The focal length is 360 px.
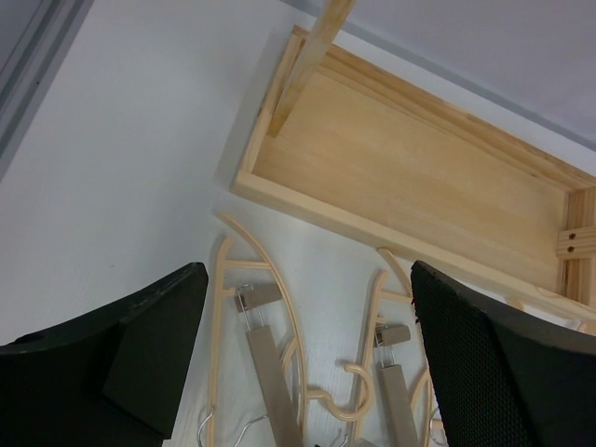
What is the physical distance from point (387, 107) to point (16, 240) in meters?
0.510

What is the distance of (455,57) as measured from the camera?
0.603 m

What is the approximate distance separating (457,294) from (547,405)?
0.140 ft

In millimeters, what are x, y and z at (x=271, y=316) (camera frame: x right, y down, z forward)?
(-38, 113, 445)

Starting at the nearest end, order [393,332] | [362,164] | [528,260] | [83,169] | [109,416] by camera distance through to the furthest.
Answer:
[109,416]
[83,169]
[393,332]
[362,164]
[528,260]

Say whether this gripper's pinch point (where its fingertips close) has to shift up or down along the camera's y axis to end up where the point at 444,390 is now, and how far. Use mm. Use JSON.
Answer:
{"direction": "down", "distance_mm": 32}

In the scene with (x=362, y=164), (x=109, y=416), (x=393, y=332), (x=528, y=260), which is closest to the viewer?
(x=109, y=416)

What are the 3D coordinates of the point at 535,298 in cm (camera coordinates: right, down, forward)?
(33.8, 10.8, 52.1)

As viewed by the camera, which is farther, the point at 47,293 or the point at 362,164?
the point at 362,164

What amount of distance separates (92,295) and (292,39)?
39.4cm

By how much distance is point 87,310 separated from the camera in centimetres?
38.8

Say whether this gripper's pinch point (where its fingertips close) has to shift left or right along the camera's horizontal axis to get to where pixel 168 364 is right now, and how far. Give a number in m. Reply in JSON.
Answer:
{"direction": "left", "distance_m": 0.042}

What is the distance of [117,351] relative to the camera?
83mm

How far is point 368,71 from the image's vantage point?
0.517 meters

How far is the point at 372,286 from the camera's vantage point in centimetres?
49.4

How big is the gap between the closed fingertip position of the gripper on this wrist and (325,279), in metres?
0.332

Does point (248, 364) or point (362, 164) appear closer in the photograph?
point (248, 364)

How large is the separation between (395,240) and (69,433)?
16.81 inches

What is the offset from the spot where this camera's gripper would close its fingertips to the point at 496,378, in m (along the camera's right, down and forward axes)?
(0.042, 0.015, -0.069)

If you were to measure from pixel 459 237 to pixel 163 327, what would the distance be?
52.3 centimetres

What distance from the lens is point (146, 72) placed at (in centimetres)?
46.2

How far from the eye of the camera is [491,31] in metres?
0.542

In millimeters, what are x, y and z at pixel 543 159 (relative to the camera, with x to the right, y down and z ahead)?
(388, -104, 580)

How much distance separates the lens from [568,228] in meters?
0.606

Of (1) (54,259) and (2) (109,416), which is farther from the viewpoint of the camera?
(1) (54,259)

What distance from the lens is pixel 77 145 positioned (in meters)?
0.420

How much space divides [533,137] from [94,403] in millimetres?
778
